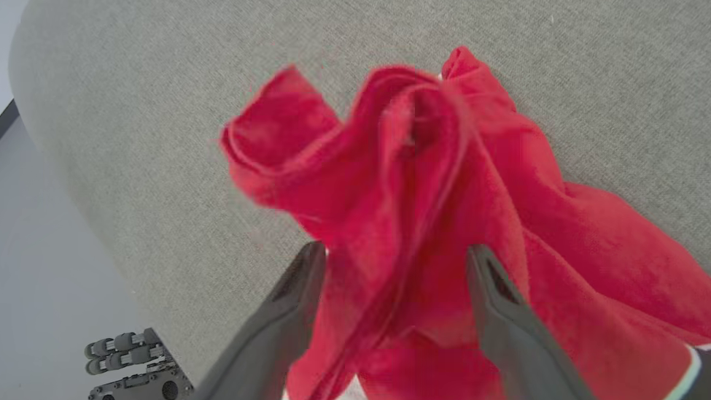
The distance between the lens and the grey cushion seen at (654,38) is 14.9 centimeters.
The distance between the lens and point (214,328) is 22.3 centimeters.
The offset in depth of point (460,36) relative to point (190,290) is -5.3 centimeters.
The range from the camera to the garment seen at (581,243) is 12.7 centimeters.
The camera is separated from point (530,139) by 13.8 centimeters.
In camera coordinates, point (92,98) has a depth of 28.4 centimeters.
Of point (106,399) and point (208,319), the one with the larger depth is point (106,399).
